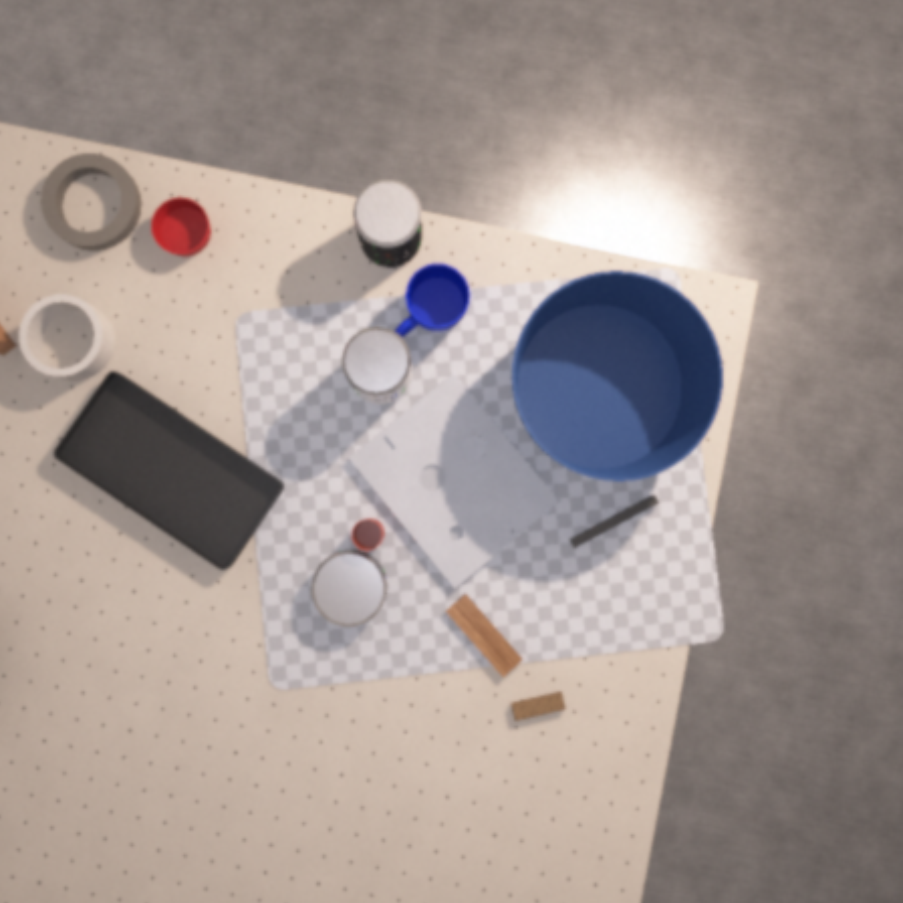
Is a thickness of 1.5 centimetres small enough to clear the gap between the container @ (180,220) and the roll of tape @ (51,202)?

Yes.

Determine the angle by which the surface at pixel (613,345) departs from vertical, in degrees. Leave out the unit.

90

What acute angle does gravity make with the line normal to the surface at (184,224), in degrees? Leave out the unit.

0

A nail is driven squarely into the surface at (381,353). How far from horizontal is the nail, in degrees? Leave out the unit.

90

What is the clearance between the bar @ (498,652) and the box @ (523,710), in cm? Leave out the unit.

3.1

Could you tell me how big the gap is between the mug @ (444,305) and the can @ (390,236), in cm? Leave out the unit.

2.4

